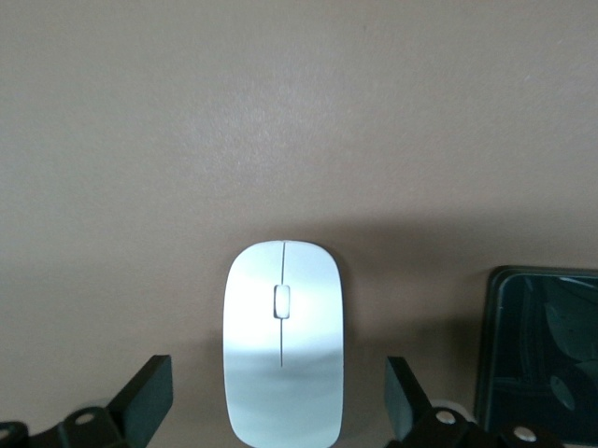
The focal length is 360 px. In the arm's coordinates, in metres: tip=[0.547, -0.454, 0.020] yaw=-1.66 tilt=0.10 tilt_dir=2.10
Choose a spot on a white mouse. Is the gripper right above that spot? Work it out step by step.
White mouse: at (281, 342)
Going straight down, the gripper lands at: (280, 361)
Gap right in the image: about 0.000 m
Gap up in the image: about 0.009 m
Image right, in the arm's axes = (cos(yaw), sin(yaw)) = (cos(-1.66), sin(-1.66)) = (-0.089, -0.996)
Image up, in the arm's axes = (-sin(yaw), cos(yaw)) = (0.996, -0.089)
Move = gap right * image right + gap up * image up = 0.000 * (-0.089, -0.996) + 0.009 * (0.996, -0.089) = (0.009, -0.001) m
Goal = tip + move = (0.547, -0.454) + (0.009, -0.001) = (0.556, -0.455) m
Length of the move = sqrt(0.009^2 + (-0.001)^2) = 0.009 m
Lined up (within 0.02 m)? 0.009 < 0.02, so yes
